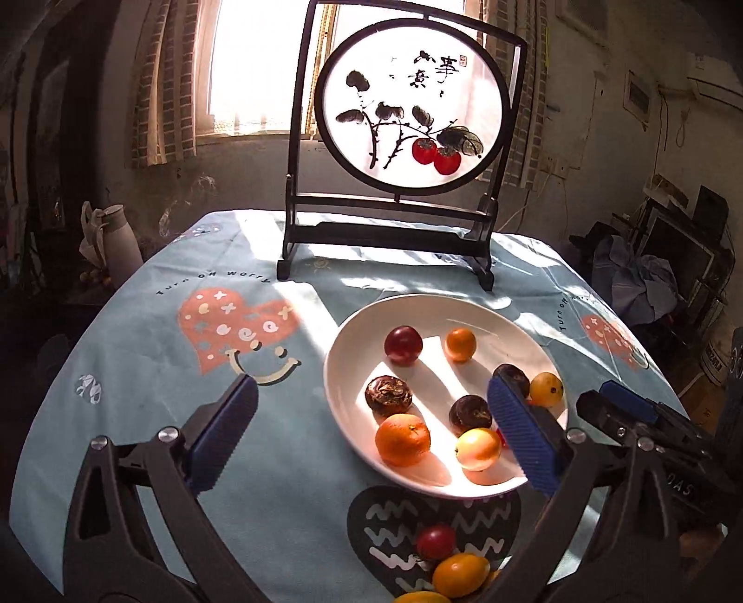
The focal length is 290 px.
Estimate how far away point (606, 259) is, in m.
0.879
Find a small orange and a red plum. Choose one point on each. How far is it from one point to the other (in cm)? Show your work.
Small orange: at (461, 343), depth ≈ 30.0 cm
Red plum: at (403, 344), depth ≈ 28.6 cm
Offset in the image plane ≈ 6.6 cm
Depth offset = 30.0 − 28.6 = 1.4 cm
Total distance = √(offset in the image plane² + depth offset²) = √(6.6² + 1.4²) = 6.7 cm
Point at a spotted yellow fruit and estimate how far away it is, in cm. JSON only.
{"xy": [547, 388], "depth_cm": 23.6}
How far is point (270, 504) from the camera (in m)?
0.164
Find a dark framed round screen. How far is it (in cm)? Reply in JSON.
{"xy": [409, 107], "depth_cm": 36.4}
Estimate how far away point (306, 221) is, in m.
0.537
